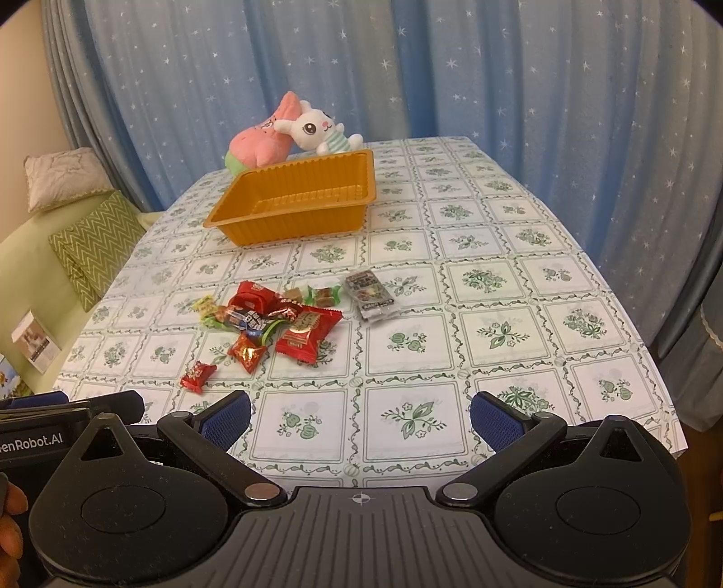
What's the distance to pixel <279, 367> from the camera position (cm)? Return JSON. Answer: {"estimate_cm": 34.4}
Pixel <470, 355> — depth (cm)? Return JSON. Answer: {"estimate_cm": 31.9}
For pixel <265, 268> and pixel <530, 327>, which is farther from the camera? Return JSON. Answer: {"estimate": "pixel <265, 268>"}
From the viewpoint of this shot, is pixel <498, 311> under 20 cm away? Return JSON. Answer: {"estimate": false}
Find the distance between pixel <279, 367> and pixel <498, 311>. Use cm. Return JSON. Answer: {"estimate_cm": 24.5}
